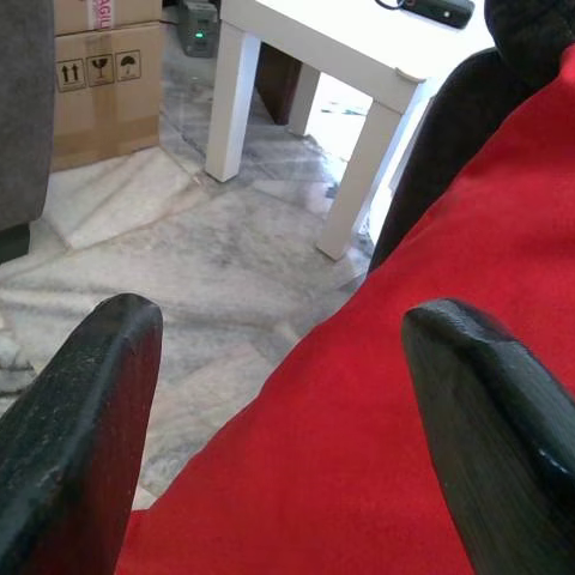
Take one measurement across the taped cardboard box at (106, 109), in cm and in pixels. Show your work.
True size ~ 22.8 cm
Opposite edges: (105, 159), (109, 32)
Apparent size = sqrt((109 - 105)**2 + (159 - 32)**2) = 127 px
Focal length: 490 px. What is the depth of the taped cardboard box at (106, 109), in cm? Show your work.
Distance from the camera = focal length * true size / apparent size = 490 * 22.8 / 127 = 88.0 cm
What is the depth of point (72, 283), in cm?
75.6
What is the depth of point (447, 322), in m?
0.087
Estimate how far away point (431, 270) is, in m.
0.292
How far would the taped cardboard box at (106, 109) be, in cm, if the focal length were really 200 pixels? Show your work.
Distance from the camera = focal length * true size / apparent size = 200 * 22.8 / 127 = 35.9 cm
